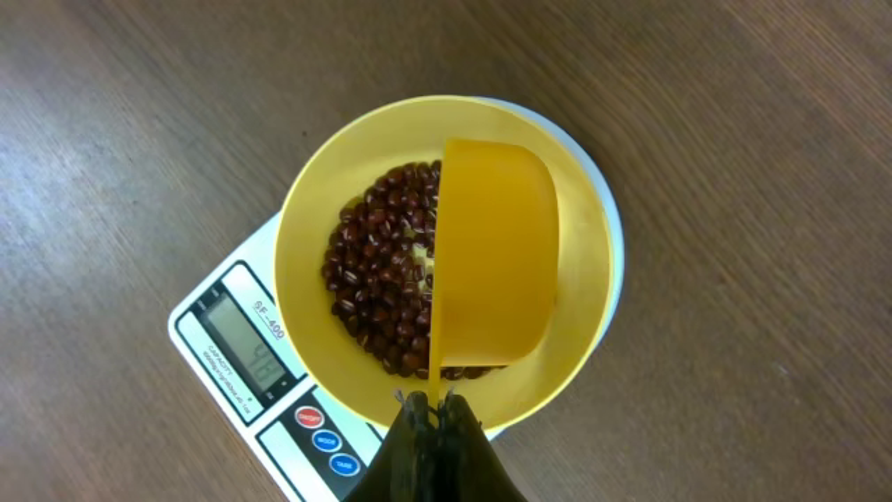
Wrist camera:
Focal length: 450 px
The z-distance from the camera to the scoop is 0.104 meters.
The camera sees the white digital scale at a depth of 0.224 meters.
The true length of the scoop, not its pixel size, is 0.055 meters.
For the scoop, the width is 0.028 meters.
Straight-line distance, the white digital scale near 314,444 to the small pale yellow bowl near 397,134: 0.156 meters.
